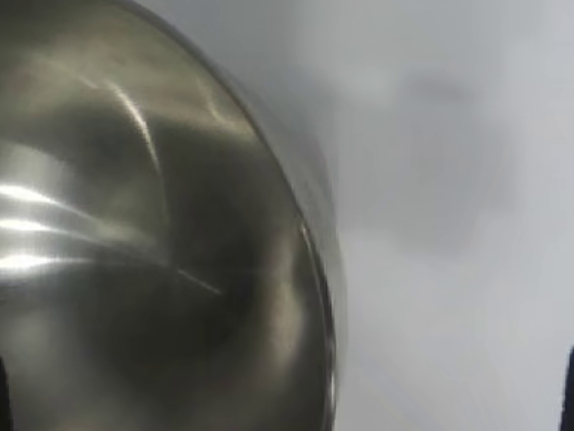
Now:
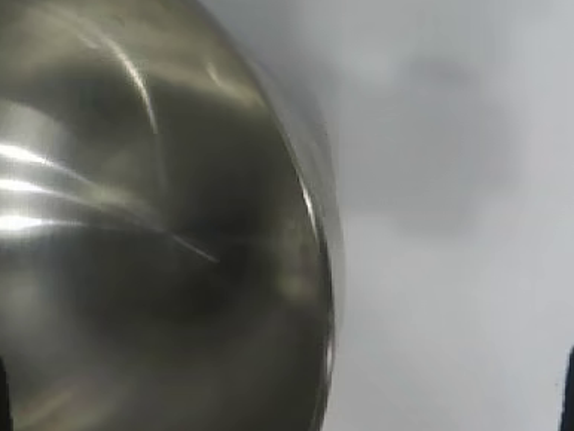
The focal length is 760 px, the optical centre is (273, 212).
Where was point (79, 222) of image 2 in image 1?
[85, 258]
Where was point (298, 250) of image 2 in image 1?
[300, 280]
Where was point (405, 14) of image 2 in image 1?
[397, 45]
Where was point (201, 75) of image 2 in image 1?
[201, 111]
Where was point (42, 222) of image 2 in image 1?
[49, 260]
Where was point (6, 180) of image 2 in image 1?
[13, 220]
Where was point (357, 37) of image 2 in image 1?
[352, 70]
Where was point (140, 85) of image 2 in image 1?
[141, 123]
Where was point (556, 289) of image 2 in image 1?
[558, 312]
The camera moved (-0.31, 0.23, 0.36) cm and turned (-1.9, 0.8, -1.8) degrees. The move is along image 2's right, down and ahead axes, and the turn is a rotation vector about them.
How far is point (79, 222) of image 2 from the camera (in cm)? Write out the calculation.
Match in image 1: (85, 258)
Lens distortion: small
With the camera's turn undone = (85, 258) rotated by (1.9, -0.8, 1.8) degrees = (73, 227)
Shift in x = 73 - 79 = -6 px, too small to triangulate
Estimated depth ~ 29.0 cm
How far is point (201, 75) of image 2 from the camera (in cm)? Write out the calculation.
Match in image 1: (201, 111)
Lens distortion: small
With the camera's turn undone = (201, 111) rotated by (1.9, -0.8, 1.8) degrees = (194, 83)
Shift in y = 83 - 75 = 8 px, too small to triangulate
Estimated depth ~ 26.5 cm
